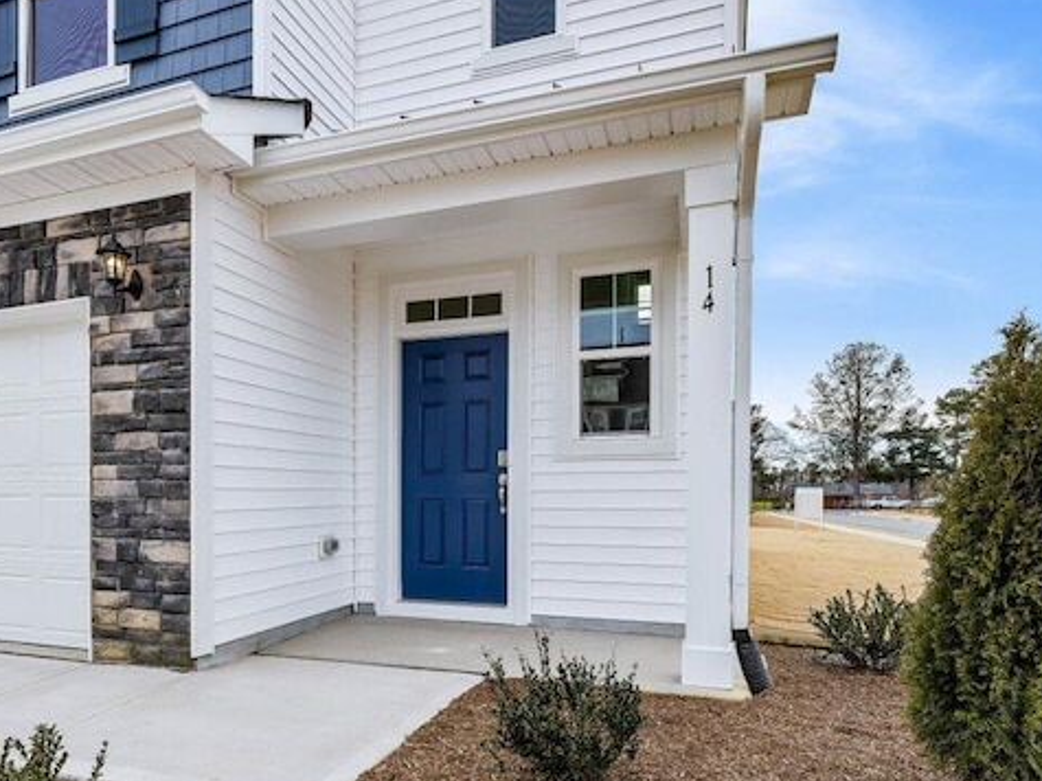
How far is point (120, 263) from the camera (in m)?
4.182
